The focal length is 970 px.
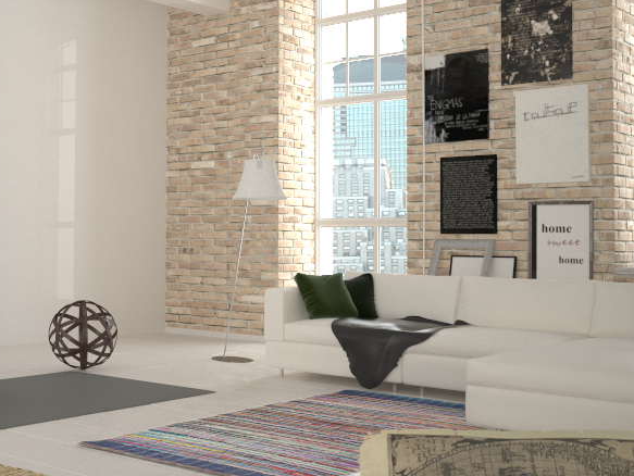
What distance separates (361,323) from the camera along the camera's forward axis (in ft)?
23.2

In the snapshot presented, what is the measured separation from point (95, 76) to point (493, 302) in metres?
4.91

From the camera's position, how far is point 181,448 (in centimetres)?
477

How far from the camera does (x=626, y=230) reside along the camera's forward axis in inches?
332

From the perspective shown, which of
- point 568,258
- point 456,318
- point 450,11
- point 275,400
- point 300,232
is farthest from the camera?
point 300,232

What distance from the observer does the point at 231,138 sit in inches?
406

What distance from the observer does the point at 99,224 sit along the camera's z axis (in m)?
9.99

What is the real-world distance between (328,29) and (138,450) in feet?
22.1

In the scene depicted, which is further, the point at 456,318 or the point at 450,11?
the point at 450,11

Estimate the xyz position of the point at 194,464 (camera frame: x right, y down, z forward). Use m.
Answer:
(-0.56, 1.03, 4.43)

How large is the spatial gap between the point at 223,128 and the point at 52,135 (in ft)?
6.21

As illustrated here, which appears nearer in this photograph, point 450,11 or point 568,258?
point 568,258

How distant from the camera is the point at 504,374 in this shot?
5.24 m

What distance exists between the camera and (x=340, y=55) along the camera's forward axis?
409 inches

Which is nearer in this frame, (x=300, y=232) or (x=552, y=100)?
(x=552, y=100)

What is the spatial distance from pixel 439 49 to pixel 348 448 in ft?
16.3

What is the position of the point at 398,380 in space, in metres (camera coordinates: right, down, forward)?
(0.53, 0.96, 6.81)

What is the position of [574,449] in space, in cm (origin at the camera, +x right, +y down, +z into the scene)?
(105, 88, 439)

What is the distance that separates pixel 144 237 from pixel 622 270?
4.86 m

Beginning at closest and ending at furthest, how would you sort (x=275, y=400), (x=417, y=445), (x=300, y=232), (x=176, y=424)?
1. (x=417, y=445)
2. (x=176, y=424)
3. (x=275, y=400)
4. (x=300, y=232)

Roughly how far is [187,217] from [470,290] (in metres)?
4.16

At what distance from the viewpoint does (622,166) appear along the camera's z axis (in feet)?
27.4

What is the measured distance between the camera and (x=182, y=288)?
10.7m
